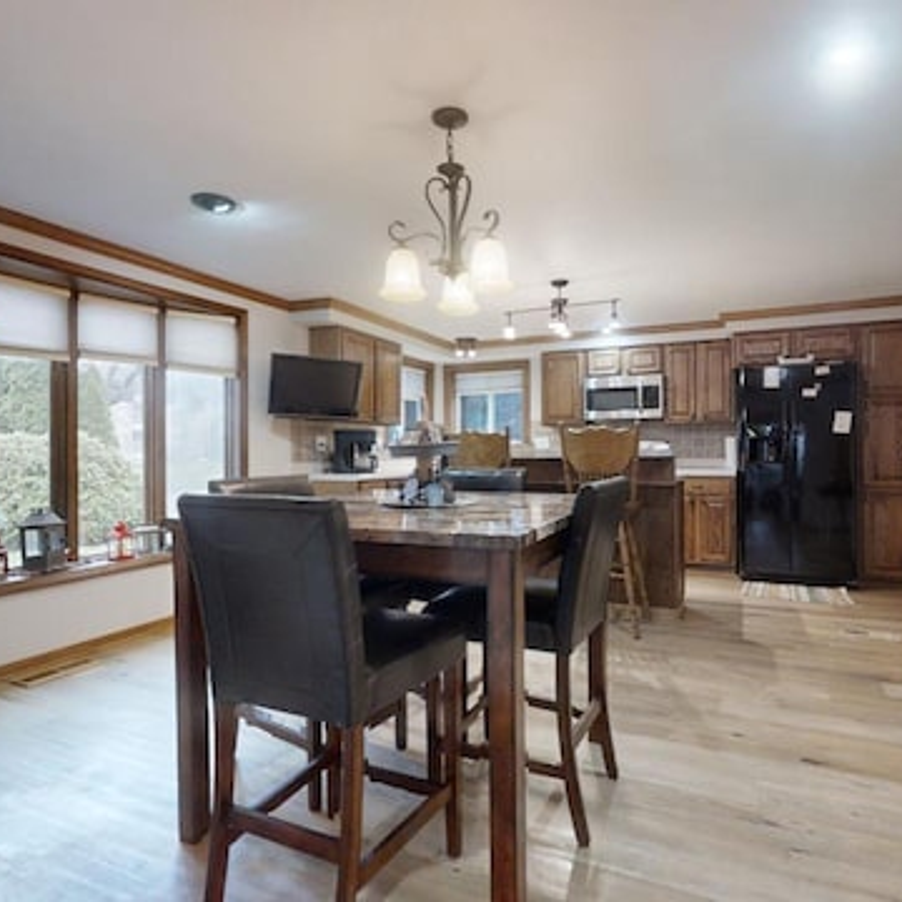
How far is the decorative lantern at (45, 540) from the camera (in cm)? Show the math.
Opposite edges: (42, 507), (42, 572)
True size ≈ 33.6 cm
Apparent size = 572 - 507 = 65 px
Focal length ≈ 630 px
Depth = focal length * true size / apparent size = 630 * 33.6 / 65 = 325.7 cm
